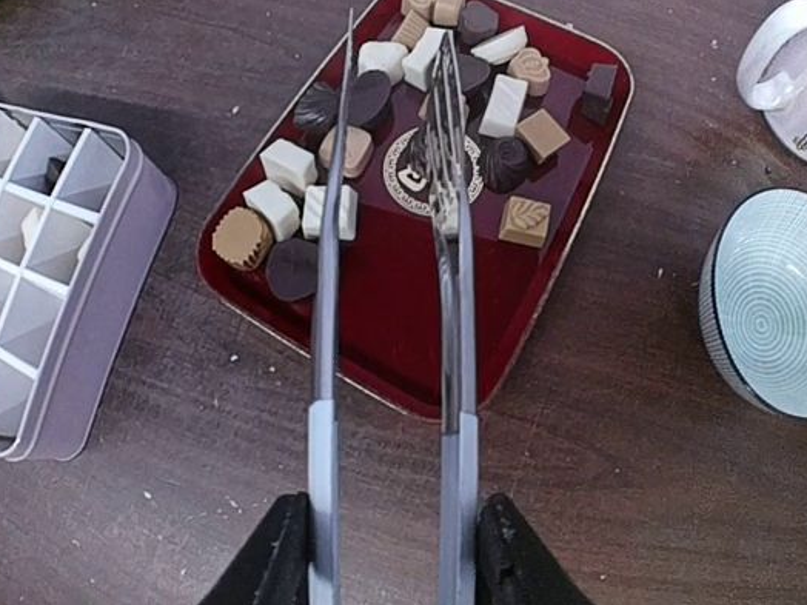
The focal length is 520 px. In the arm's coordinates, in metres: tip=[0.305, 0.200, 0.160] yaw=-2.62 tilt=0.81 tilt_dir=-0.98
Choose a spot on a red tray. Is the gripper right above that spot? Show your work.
Red tray: pixel (388, 284)
Spot straight below the gripper: (416, 471)
Error right in the picture ≈ -0.011 m
Error up in the picture ≈ 0.093 m
Picture right, in the arm's axes = (cos(yaw), sin(yaw)) = (cos(-2.62), sin(-2.62)) = (-0.867, -0.498)
Picture up, in the arm's axes = (-sin(yaw), cos(yaw)) = (0.498, -0.867)
Move = error right × picture right + error up × picture up = -0.011 × (-0.867, -0.498) + 0.093 × (0.498, -0.867) = (0.056, -0.075) m
Goal = tip + move = (0.305, 0.200) + (0.056, -0.075) = (0.361, 0.125) m
Distance to move = √(0.056² + (-0.075)²) = 0.094 m
Lined up (within 0.02 m)? 0.094 ≥ 0.02, so no
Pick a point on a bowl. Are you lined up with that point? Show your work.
Bowl: pixel (786, 271)
Spot straight below the gripper: (416, 471)
Error right in the picture ≈ 0.208 m
Error up in the picture ≈ 0.080 m
Picture right, in the arm's axes = (cos(yaw), sin(yaw)) = (cos(-2.62), sin(-2.62)) = (-0.867, -0.498)
Picture up, in the arm's axes = (-sin(yaw), cos(yaw)) = (0.498, -0.867)
Move = error right × picture right + error up × picture up = 0.208 × (-0.867, -0.498) + 0.080 × (0.498, -0.867) = (-0.140, -0.173) m
Goal = tip + move = (0.305, 0.200) + (-0.140, -0.173) = (0.165, 0.027) m
Distance to move = √((-0.140)² + (-0.173)²) = 0.223 m
Lined up (within 0.02 m)? 0.223 ≥ 0.02, so no
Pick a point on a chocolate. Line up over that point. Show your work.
Chocolate: pixel (505, 160)
Spot straight below the gripper: (416, 471)
Error right in the picture ≈ 0.052 m
Error up in the picture ≈ 0.150 m
Picture right, in the arm's axes = (cos(yaw), sin(yaw)) = (cos(-2.62), sin(-2.62)) = (-0.867, -0.498)
Picture up, in the arm's axes = (-sin(yaw), cos(yaw)) = (0.498, -0.867)
Move = error right × picture right + error up × picture up = 0.052 × (-0.867, -0.498) + 0.150 × (0.498, -0.867) = (0.030, -0.156) m
Goal = tip + move = (0.305, 0.200) + (0.030, -0.156) = (0.335, 0.044) m
Distance to move = √(0.030² + (-0.156)²) = 0.159 m
Already lined up (within 0.02 m)? 0.159 ≥ 0.02, so no
